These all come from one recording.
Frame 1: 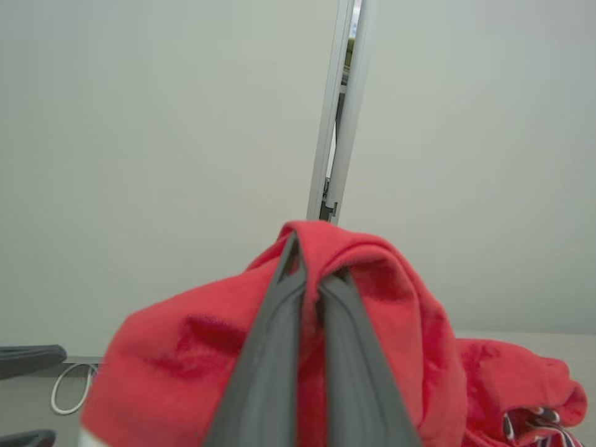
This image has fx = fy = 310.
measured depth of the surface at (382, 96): 24.9 inches
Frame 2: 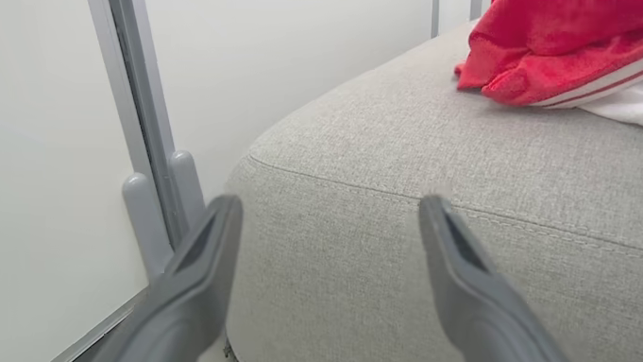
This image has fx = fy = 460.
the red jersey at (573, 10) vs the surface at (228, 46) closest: The red jersey at (573, 10)
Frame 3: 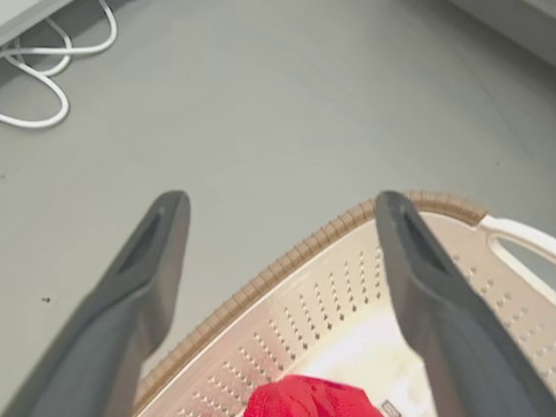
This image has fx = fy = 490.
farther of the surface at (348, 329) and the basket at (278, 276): The surface at (348, 329)
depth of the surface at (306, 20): 23.0 inches
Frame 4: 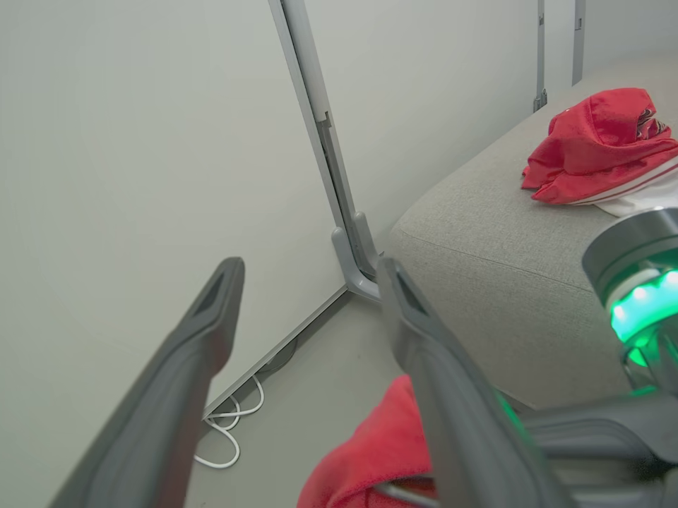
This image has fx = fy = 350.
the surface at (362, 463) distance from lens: 3.8 inches
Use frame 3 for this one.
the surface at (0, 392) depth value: 17.3 inches
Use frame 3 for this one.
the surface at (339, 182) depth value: 19.0 inches
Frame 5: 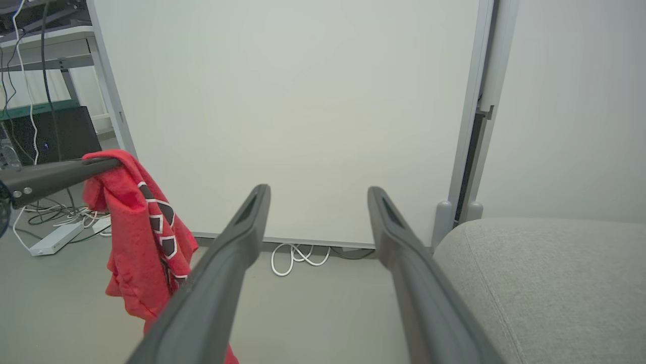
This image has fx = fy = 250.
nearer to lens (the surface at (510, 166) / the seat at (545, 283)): The seat at (545, 283)
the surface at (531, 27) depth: 19.7 inches
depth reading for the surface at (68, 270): 33.1 inches
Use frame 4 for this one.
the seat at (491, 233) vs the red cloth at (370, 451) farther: The seat
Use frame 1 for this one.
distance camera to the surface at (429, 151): 26.9 inches
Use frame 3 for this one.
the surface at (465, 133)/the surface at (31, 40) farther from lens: The surface at (31, 40)
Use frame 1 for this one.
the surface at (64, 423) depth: 25.1 inches
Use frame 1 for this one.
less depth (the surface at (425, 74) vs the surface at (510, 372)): The surface at (510, 372)
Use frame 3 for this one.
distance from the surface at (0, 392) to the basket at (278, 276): 12.3 inches
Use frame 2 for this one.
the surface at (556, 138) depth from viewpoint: 12.3 inches
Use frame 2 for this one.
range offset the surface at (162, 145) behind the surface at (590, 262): 15.7 inches
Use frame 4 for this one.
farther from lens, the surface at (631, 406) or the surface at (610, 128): The surface at (610, 128)
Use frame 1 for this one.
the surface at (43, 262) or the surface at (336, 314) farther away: The surface at (43, 262)
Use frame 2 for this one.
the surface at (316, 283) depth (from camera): 14.0 inches
